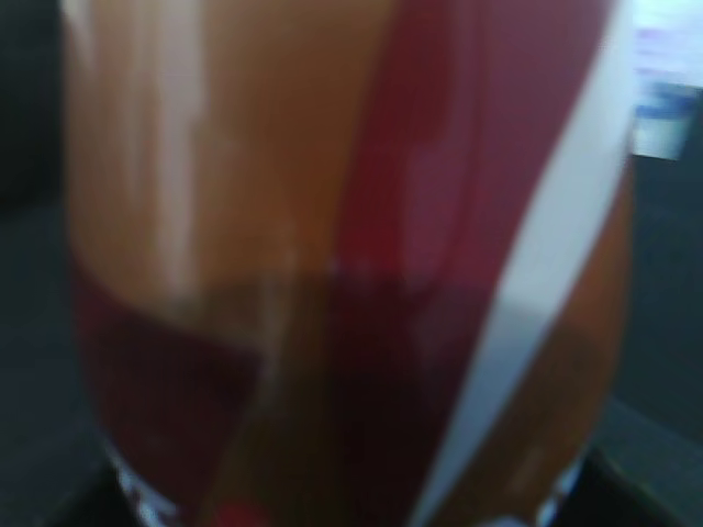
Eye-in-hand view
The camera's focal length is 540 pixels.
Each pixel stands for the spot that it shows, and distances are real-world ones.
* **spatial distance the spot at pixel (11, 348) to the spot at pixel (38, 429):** 26 millimetres
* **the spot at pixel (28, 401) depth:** 126 millimetres
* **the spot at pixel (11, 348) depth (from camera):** 136 millimetres
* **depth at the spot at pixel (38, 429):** 121 millimetres
